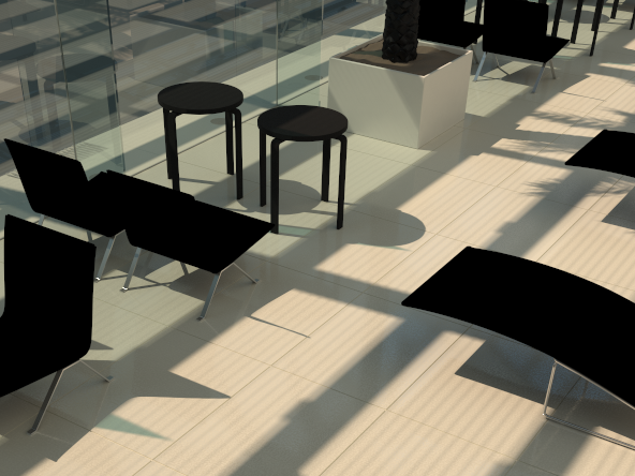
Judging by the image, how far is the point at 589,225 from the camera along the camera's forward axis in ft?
25.5

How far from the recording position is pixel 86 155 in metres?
7.71

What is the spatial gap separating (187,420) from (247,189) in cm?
329

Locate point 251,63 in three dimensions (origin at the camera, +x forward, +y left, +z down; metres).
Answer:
(9.56, 0.63, -1.61)

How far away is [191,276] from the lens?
22.4ft

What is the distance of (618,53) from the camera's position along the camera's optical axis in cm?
1212

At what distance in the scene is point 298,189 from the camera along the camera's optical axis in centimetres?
826

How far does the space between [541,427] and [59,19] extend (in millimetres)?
4573

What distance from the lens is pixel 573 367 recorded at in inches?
203

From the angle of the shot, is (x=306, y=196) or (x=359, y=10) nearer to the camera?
(x=306, y=196)

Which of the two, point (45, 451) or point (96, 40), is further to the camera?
point (96, 40)

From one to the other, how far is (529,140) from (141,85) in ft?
12.1

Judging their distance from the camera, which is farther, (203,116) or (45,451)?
(203,116)

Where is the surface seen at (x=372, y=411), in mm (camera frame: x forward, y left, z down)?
(5400, -326, 992)

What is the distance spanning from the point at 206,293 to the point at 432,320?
1577mm

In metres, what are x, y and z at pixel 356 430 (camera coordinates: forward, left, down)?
(5.23, -0.23, 1.07)

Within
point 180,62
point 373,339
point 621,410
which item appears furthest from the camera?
point 180,62

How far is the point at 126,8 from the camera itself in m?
7.93

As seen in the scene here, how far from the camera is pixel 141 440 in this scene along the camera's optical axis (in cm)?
508

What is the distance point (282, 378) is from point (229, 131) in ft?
10.5

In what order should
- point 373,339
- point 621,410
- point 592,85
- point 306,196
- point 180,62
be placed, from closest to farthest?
point 621,410 → point 373,339 → point 306,196 → point 180,62 → point 592,85

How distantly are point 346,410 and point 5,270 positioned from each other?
2.19 m

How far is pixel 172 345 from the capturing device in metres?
5.98
